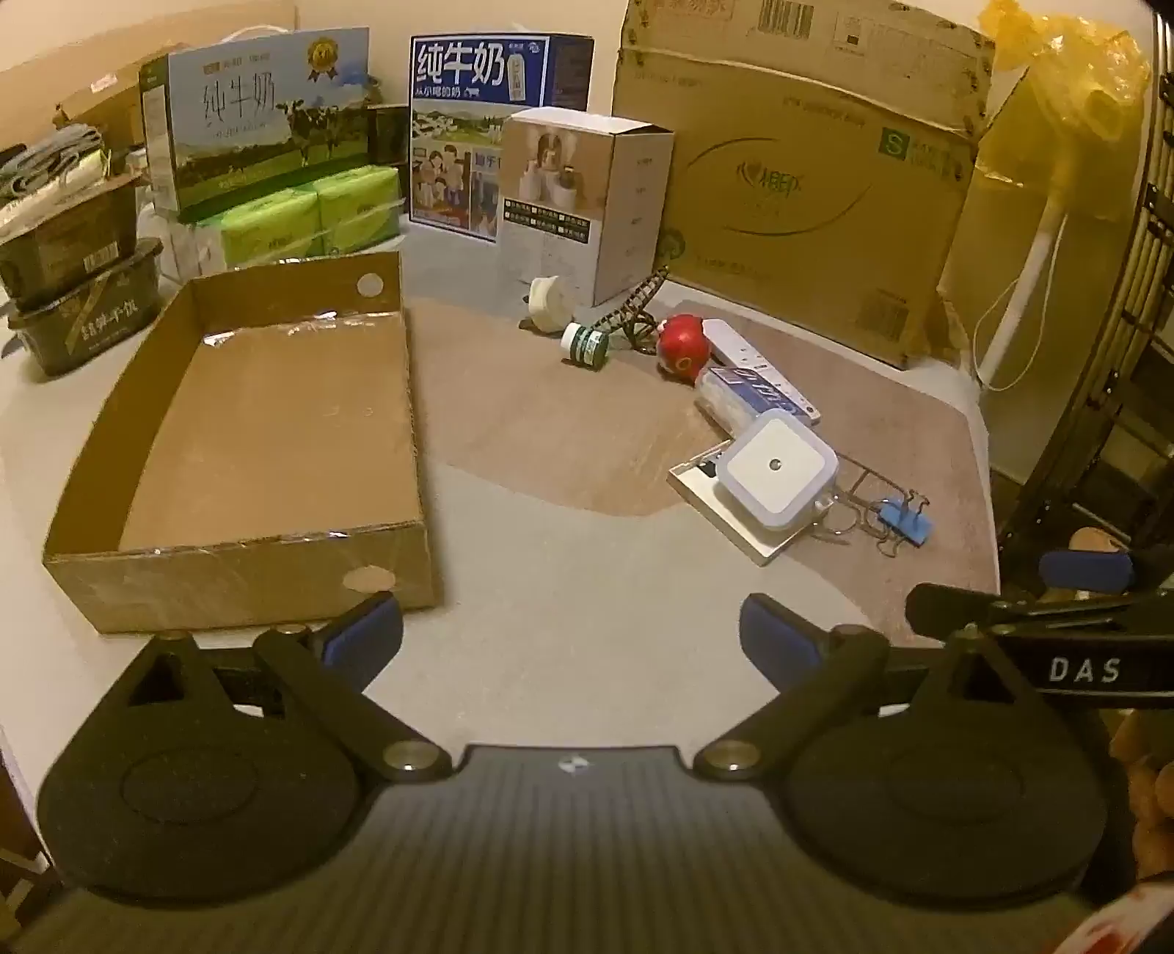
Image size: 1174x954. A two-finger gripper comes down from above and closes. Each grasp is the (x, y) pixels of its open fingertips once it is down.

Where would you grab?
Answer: [[547, 340], [604, 377]]

